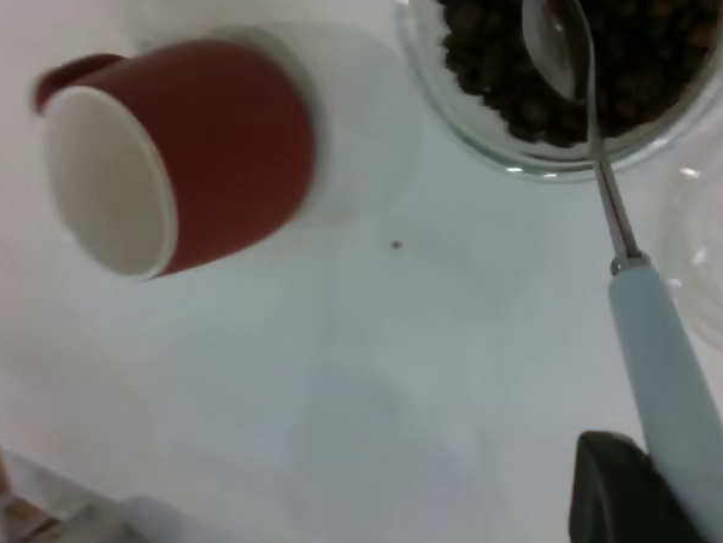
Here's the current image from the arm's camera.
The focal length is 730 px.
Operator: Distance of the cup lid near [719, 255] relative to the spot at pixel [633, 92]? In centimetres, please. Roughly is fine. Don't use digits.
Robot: nine centimetres
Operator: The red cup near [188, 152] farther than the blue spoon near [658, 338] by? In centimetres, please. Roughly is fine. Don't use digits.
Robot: sixteen centimetres
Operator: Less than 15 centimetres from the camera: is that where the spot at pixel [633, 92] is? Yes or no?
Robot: no
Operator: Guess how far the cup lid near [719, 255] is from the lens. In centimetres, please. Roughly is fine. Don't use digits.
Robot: twenty-five centimetres
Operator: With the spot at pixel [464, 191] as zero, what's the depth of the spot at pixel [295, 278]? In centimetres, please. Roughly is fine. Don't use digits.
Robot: eight centimetres
